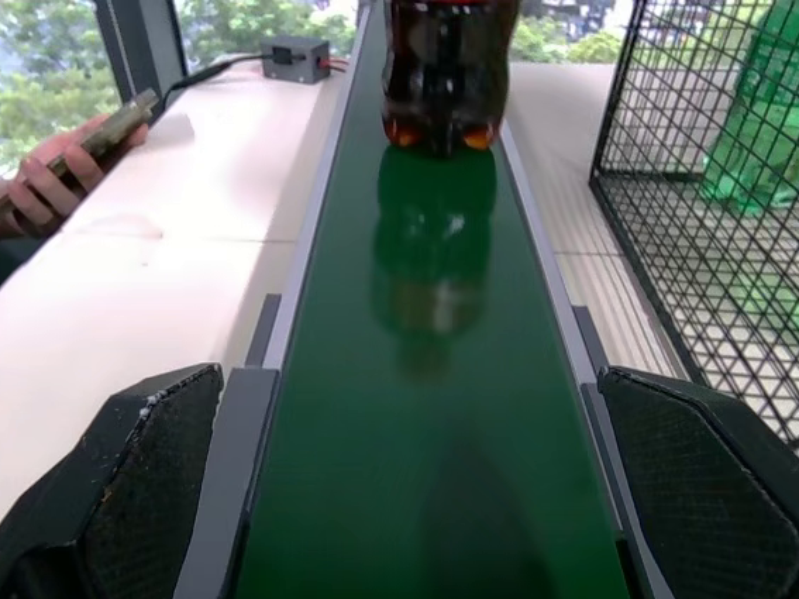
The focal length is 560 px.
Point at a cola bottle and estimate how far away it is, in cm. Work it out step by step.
Location: (444, 69)
Edges: (383, 74), (507, 79)
Size in the image = √((507 − 383)² + (79 − 74)²) = 124 px
Real size ≈ 5.6 cm
Depth = focal length × real size / size in the image = 560 × 5.6 / 124 = 25.3 cm
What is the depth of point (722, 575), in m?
0.067
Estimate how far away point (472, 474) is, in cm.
12.7
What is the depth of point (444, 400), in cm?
14.4
